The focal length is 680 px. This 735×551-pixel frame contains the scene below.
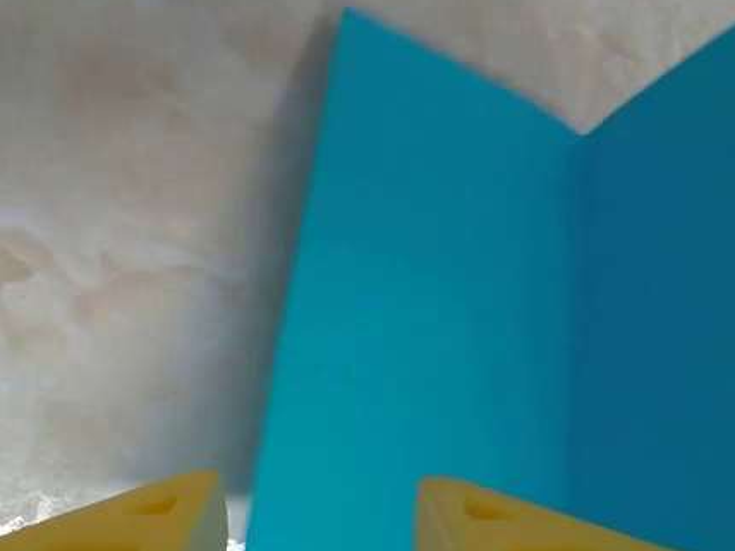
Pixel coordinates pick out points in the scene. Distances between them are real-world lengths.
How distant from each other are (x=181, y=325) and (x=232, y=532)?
65 millimetres

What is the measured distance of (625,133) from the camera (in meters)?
0.21

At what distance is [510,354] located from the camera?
0.678 ft

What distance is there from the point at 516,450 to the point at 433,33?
12.5 cm

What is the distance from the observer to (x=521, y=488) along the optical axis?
20.1cm

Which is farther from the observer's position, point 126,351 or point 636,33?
point 636,33

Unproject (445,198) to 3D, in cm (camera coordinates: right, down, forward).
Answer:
(2.3, -2.3, 20.0)

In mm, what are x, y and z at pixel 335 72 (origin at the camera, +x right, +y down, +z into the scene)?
(-9, -56, 185)

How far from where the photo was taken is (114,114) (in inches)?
6.40

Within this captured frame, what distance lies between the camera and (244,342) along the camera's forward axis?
188 millimetres

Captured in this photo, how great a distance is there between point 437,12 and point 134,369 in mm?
134

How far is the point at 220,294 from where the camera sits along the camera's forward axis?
0.18 metres

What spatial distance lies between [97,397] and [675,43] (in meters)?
0.23

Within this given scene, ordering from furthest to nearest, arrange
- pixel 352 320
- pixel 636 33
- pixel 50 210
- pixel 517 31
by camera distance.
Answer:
pixel 636 33 → pixel 517 31 → pixel 352 320 → pixel 50 210

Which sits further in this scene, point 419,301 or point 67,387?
point 419,301

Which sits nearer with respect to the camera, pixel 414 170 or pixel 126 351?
pixel 126 351

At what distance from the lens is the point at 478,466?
195 mm

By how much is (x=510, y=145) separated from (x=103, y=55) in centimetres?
12.3

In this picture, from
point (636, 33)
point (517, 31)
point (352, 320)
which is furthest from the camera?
point (636, 33)

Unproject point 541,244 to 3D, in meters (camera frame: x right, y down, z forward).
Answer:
(0.054, -0.010, 0.217)

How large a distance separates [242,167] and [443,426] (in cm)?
9.0

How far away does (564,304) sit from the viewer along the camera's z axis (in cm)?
21.7

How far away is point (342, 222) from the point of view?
183 mm
